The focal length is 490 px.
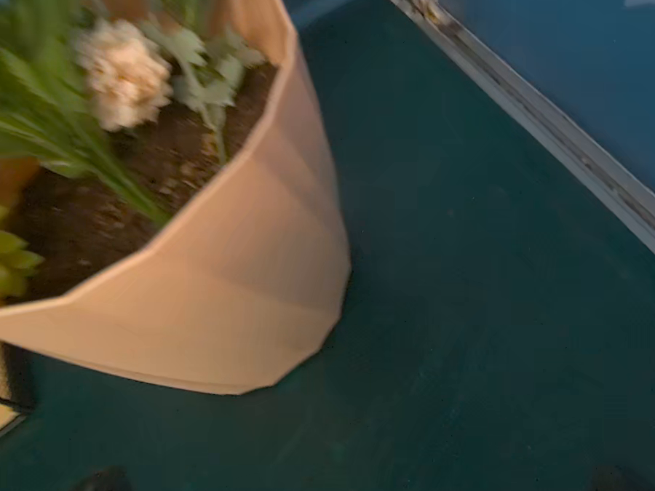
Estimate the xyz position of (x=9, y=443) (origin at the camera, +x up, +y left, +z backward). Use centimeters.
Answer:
(-13.5, 23.3, -37.1)

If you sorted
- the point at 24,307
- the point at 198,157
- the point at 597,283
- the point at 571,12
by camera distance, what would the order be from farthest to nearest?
the point at 571,12 → the point at 597,283 → the point at 198,157 → the point at 24,307

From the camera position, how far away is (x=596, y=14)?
33.3 cm

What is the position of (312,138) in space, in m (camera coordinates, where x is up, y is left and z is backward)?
(0.047, 0.006, -0.230)

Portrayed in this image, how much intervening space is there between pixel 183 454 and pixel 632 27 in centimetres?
39.4

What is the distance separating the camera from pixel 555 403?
282 mm

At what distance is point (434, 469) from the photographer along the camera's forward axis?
0.927 feet

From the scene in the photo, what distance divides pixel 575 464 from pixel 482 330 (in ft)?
0.282

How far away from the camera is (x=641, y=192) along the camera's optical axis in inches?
13.03

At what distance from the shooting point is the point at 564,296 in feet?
1.018

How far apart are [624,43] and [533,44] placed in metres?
0.098

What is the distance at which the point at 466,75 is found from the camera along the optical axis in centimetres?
43.3

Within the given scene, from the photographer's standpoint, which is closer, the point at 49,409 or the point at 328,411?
the point at 328,411

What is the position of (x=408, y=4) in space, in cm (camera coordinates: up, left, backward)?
(24.2, -8.8, -51.7)

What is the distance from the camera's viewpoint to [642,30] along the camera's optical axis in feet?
0.990

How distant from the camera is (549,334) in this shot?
0.301 m

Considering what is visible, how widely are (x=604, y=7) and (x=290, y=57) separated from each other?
0.251m

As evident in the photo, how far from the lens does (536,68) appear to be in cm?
42.0

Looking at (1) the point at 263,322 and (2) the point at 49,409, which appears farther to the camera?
(2) the point at 49,409

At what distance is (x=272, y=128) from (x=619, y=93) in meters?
0.286

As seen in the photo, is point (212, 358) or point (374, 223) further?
point (374, 223)

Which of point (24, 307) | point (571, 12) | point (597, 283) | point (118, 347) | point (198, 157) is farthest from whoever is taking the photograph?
point (571, 12)

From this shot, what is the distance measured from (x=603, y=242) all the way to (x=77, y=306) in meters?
0.308
